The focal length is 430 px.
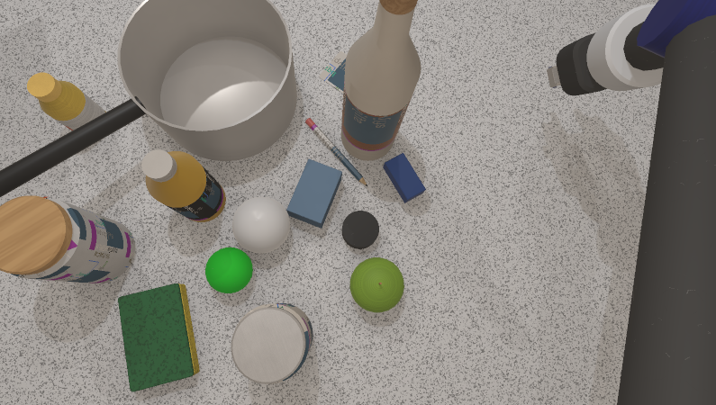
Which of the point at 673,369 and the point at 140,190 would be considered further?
the point at 140,190

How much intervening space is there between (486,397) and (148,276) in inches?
18.04

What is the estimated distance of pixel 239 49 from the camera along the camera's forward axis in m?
0.62

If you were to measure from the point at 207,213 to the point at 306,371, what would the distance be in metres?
0.23

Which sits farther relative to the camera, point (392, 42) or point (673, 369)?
point (392, 42)

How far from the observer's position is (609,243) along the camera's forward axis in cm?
59.7

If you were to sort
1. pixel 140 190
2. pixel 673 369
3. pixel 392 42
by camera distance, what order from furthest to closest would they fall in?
pixel 140 190 > pixel 392 42 > pixel 673 369

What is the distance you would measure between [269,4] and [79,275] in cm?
38.0

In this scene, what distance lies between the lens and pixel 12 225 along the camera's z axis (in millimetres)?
406

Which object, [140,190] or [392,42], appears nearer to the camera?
[392,42]

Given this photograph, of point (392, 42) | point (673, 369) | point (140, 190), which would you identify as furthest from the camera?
point (140, 190)

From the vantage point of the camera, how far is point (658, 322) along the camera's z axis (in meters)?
0.18

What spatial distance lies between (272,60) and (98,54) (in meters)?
0.25

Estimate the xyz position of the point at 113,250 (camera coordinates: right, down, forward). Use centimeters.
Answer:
(-28.5, 5.6, 49.6)

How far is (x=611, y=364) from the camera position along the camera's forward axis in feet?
1.84

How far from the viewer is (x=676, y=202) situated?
0.689ft

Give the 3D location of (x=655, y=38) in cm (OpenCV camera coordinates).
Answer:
(20.6, -11.4, 30.0)

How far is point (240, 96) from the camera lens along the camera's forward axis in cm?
60.8

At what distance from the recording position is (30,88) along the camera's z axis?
477mm

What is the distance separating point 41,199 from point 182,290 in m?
0.18

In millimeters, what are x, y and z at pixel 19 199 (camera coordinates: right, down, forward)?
(-329, -3, 412)

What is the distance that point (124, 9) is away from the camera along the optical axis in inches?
24.86

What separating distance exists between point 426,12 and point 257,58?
0.880ft
